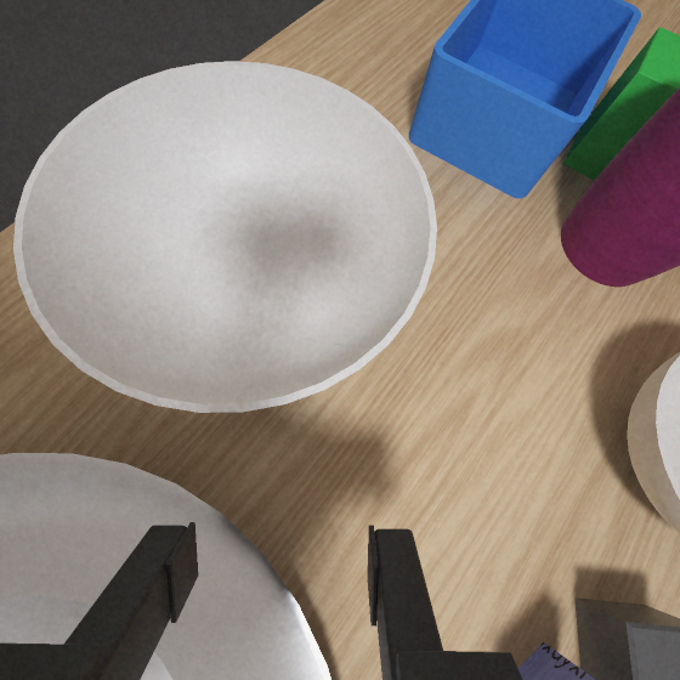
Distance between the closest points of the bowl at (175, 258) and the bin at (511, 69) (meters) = 0.050
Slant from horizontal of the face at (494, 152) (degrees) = 90
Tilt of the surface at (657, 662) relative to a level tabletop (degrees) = 0
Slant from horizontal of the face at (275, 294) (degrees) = 0
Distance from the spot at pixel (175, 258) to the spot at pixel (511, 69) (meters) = 0.267
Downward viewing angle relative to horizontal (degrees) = 71
